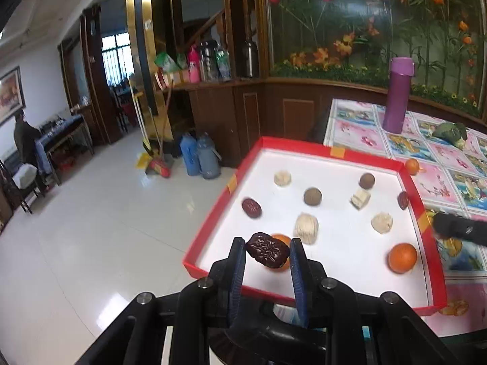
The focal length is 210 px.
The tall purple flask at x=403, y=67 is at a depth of 371mm.
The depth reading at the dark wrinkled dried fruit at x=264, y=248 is 119mm.
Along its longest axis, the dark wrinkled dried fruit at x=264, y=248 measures 25mm.
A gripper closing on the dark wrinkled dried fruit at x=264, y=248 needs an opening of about 17mm.
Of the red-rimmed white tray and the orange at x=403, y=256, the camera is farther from the red-rimmed white tray.
